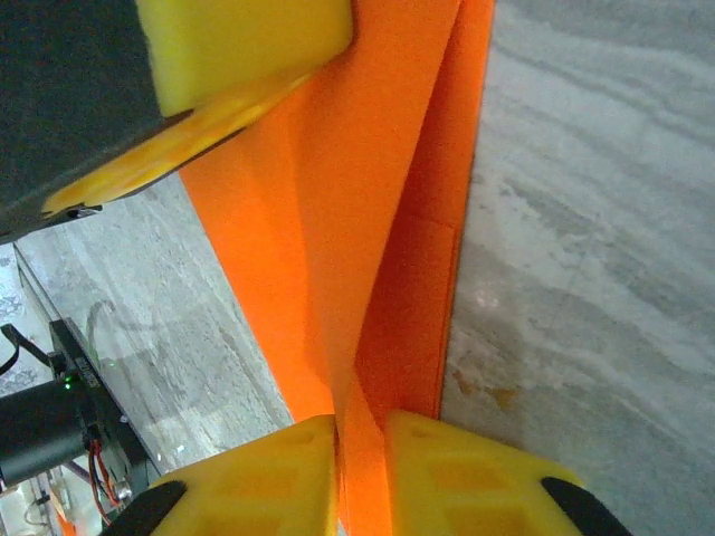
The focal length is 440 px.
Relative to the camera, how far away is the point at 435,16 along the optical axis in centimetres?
6.6

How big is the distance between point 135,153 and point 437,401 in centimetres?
6.8

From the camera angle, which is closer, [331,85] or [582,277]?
[582,277]

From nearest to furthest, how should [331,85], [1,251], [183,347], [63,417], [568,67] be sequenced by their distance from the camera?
[568,67] < [331,85] < [183,347] < [63,417] < [1,251]

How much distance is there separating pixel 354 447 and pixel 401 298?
0.132 ft

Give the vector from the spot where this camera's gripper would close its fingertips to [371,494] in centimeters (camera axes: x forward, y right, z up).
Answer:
(0.8, 0.2, -1.7)

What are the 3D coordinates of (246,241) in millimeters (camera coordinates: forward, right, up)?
(121, -31, 7)

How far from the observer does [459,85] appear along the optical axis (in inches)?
2.62

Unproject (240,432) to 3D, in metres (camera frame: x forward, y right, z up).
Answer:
(0.156, -0.043, -0.059)

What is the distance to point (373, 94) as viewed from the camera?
77 millimetres

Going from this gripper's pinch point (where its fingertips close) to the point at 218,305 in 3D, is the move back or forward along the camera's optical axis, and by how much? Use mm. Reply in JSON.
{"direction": "forward", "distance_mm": 53}

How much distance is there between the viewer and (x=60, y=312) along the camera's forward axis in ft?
1.27

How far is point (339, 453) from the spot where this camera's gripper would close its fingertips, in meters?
0.007

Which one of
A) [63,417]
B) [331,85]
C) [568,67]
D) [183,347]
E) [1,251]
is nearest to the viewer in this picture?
[568,67]

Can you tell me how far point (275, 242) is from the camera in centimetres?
11.1

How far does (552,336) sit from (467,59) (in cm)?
4.3

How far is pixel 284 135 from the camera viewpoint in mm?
97

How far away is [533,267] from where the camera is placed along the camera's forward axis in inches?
2.57

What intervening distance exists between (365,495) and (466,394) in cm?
4.2

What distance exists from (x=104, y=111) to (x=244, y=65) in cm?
2.0

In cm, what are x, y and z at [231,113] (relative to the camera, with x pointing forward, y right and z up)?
(7.8, -2.3, 2.8)

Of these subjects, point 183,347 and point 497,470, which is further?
point 183,347

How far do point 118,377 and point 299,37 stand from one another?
0.28 m

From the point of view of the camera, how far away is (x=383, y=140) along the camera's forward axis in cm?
7.8

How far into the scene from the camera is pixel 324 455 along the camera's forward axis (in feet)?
0.24

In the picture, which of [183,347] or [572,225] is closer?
[572,225]

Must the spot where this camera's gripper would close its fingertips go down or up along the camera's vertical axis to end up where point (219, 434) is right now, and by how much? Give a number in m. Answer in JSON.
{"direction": "down", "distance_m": 0.031}
